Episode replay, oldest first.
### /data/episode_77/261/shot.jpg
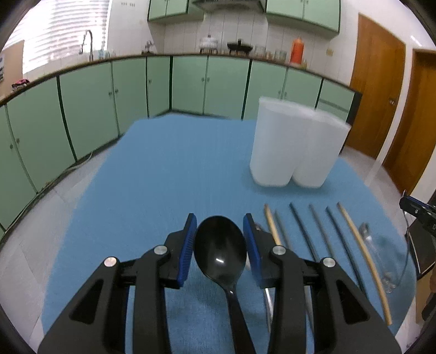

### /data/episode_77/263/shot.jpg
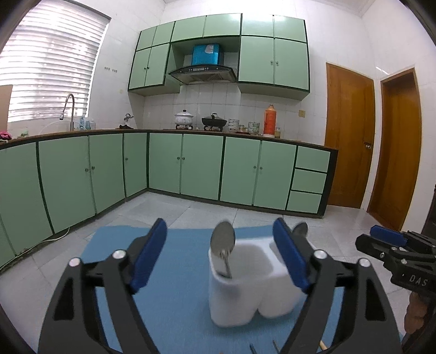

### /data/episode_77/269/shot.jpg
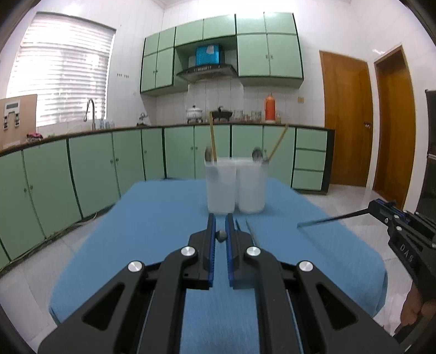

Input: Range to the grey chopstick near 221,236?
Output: It's 4 inches away.
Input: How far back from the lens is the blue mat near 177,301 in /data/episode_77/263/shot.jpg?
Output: Roughly 9 inches from the viewpoint.
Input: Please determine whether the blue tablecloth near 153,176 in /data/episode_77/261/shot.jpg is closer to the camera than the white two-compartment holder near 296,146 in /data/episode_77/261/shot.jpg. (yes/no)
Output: No
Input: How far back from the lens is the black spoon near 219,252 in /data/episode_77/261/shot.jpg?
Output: Roughly 4 inches from the viewpoint.
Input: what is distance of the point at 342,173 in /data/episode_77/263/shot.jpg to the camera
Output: That's 76 inches.
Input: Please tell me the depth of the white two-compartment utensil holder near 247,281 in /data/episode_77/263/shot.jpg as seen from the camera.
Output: Roughly 6 inches from the viewpoint.
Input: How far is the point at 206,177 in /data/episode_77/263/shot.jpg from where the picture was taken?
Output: The point at 206,177 in /data/episode_77/263/shot.jpg sits about 72 inches away.
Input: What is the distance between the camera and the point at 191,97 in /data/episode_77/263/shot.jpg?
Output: The point at 191,97 in /data/episode_77/263/shot.jpg sits about 87 inches away.
